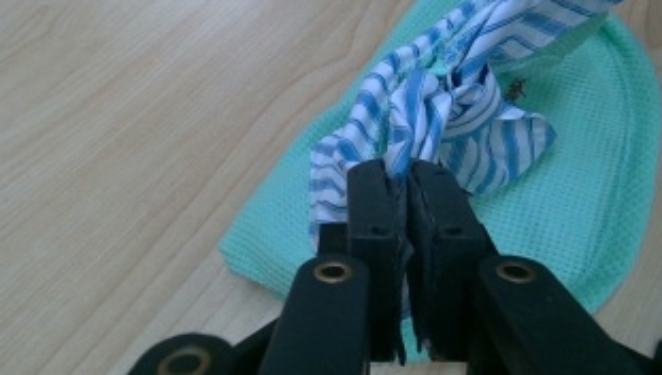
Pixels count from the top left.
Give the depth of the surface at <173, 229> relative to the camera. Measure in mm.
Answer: 193
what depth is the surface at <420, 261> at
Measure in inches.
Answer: 3.3
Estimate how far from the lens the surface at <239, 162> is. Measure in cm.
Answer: 20.2
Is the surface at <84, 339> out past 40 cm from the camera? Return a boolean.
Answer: false
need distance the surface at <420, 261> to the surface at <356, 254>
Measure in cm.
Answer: 1.4
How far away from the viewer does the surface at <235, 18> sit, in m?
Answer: 0.237
